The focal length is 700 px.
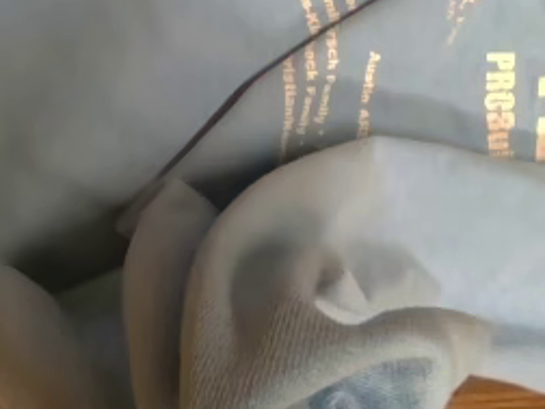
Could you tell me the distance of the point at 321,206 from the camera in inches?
10.66

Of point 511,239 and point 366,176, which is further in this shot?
point 511,239

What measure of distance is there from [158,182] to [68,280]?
0.056m

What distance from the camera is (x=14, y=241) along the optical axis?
0.276 meters

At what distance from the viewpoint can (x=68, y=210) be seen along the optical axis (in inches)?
10.97

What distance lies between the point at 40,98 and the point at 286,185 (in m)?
0.101

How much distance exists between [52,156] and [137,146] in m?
0.034

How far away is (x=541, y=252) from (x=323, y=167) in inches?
4.17

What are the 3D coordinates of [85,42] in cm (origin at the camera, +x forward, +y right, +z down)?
(26.8, -7.2, -6.2)

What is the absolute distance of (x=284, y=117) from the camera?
0.286m

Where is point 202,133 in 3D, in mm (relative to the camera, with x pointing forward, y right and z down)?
(285, -29, -29)

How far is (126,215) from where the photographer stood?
0.923 ft

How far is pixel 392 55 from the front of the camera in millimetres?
289

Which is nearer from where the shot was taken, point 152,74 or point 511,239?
point 152,74

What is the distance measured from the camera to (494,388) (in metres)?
0.327

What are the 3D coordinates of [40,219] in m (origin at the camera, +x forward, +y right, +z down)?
(0.277, -0.094, 0.006)

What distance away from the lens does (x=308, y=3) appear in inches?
11.07

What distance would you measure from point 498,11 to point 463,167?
0.207ft

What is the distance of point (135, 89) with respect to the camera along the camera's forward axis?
0.896 ft

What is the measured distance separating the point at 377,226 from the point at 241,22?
0.096 m
